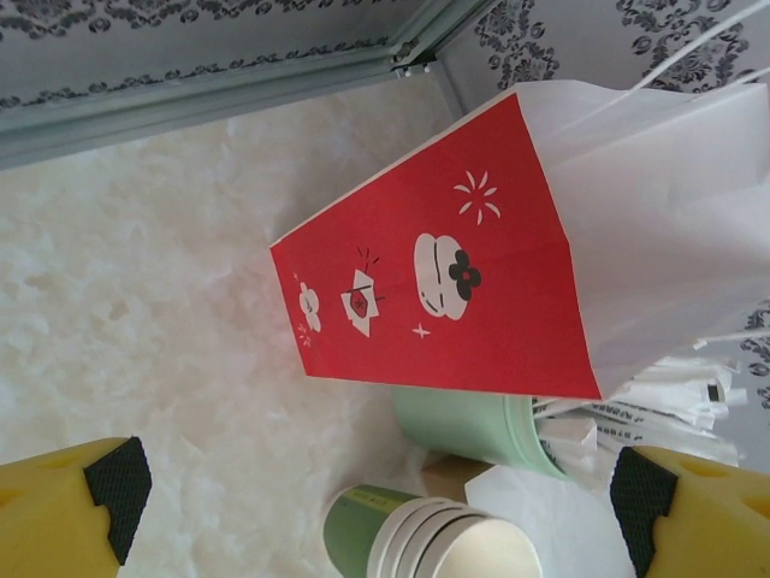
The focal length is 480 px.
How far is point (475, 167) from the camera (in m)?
0.18
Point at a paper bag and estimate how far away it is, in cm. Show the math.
Pixel: (535, 258)
Edges: (520, 84), (520, 393)
Span in the image = 393 − 84 = 309 px
Real span ≈ 11.4 cm
Depth = focal length × real span / span in the image = 480 × 11.4 / 309 = 17.7 cm
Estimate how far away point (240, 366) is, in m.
0.36
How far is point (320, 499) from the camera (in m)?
0.38
